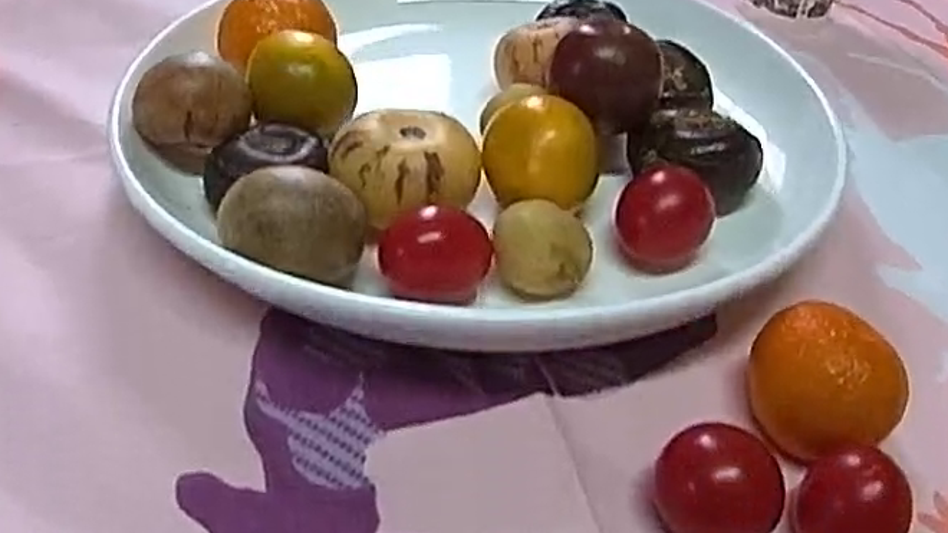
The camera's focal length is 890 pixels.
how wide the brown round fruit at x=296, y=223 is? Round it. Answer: roughly 4 cm
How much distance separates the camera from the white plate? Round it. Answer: roughly 37 cm
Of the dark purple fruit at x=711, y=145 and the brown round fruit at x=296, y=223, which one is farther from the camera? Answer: the dark purple fruit
